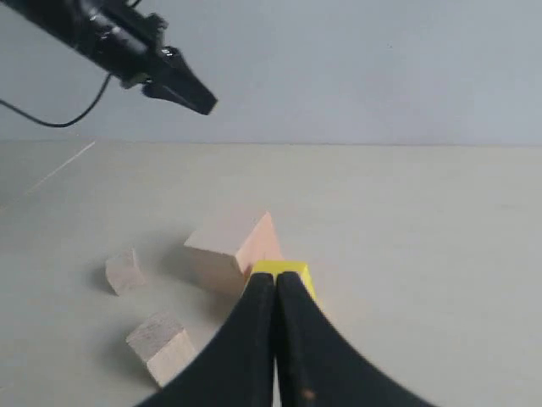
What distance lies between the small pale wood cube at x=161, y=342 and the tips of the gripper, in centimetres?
Looks like 35.7 centimetres.

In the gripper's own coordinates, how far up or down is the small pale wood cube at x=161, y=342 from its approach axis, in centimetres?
Move the gripper 22.9 centimetres down.

